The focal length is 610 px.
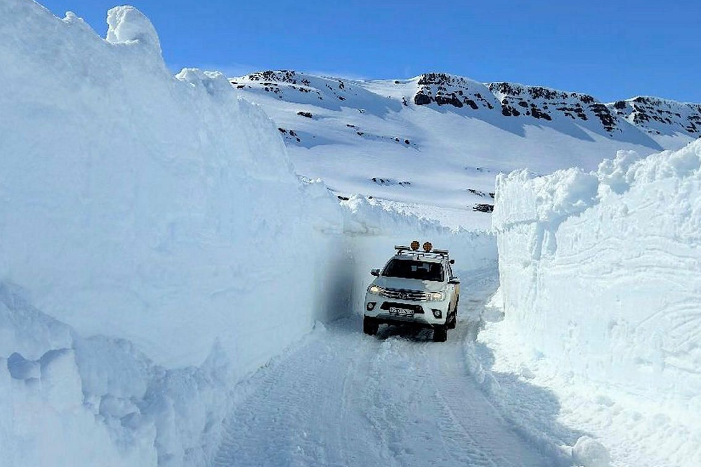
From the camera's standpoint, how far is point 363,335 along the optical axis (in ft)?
40.3

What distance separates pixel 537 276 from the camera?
1115cm

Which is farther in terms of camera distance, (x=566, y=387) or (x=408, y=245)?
(x=408, y=245)

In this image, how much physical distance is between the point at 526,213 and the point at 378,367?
15.0ft

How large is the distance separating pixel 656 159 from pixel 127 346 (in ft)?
20.0

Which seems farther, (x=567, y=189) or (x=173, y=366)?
(x=567, y=189)

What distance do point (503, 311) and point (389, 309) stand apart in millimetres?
4911

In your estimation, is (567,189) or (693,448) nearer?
(693,448)

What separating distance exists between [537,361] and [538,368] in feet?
1.16

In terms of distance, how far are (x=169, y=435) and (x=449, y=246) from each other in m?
25.2

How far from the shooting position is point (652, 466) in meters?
5.70

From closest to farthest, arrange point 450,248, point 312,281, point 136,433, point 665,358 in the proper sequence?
point 136,433
point 665,358
point 312,281
point 450,248

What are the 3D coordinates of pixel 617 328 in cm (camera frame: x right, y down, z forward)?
(333, 118, 761)

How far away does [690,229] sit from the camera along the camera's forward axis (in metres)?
6.24

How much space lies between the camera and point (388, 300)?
12168 mm

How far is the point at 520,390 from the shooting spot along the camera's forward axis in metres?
8.56

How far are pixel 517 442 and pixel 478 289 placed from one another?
15.8 m

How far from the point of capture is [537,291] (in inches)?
432

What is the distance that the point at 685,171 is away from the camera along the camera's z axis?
6.48 m

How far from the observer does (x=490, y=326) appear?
1406 cm

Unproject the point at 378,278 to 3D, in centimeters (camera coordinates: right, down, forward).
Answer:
(61, 97, 1316)

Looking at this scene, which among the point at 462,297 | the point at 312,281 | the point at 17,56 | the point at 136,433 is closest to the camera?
the point at 136,433

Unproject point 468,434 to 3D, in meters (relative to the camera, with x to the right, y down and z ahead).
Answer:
(1.29, 2.19, 6.70)
